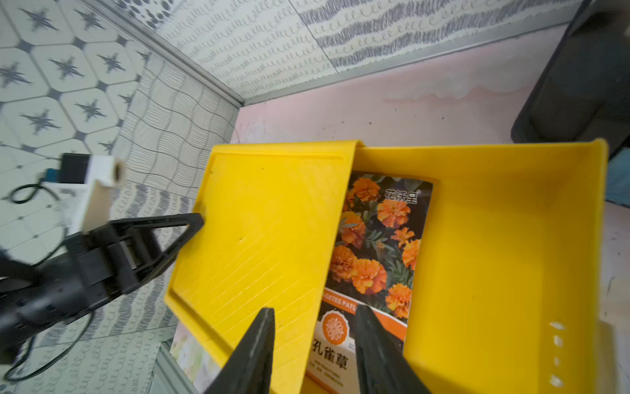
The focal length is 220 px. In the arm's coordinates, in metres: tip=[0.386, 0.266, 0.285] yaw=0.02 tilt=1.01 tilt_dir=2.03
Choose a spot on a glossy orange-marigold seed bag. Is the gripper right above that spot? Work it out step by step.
Glossy orange-marigold seed bag: pixel (374, 239)
Where the gripper would land: (384, 309)
Error right in the image: about -0.002 m
Error up in the image: about 0.051 m
Image right, in the arm's axes = (cos(yaw), sin(yaw)) = (cos(0.02), sin(0.02)) = (1.000, 0.020)
Image up, in the arm's axes = (-sin(yaw), cos(yaw)) = (-0.020, 1.000)
Move = error right * image right + error up * image up = -0.002 * (1.000, 0.020) + 0.051 * (-0.020, 1.000) = (-0.003, 0.051) m
Goal = tip + move = (0.386, 0.266) + (-0.003, 0.051) = (0.383, 0.317) m
Distance to move = sqrt((-0.003)^2 + 0.051^2) = 0.051 m
Lined up (within 0.02 m)? 0.051 >= 0.02, so no
